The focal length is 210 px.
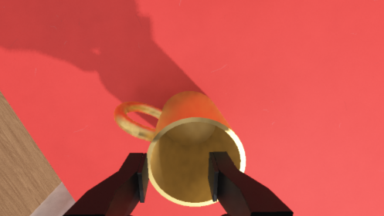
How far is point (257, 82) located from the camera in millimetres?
227

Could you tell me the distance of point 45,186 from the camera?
3.108ft

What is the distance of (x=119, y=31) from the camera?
0.206 metres

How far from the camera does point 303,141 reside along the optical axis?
0.810ft

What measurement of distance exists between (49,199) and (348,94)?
45.7cm

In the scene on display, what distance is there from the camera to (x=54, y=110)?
8.73 inches

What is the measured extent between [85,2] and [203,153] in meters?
0.191

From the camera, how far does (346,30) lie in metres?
0.219

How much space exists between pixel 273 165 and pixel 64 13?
283 mm

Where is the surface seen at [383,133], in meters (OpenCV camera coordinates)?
(0.218, 0.029, 0.250)

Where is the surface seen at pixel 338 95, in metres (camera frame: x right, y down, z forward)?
(0.159, -0.013, 0.236)

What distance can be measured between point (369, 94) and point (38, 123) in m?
0.369

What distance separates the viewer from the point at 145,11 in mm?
203

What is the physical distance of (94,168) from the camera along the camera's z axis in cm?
24.1

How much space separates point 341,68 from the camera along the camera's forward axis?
22.9cm

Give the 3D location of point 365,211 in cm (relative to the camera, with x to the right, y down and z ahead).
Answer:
(22.1, 13.3, 27.6)
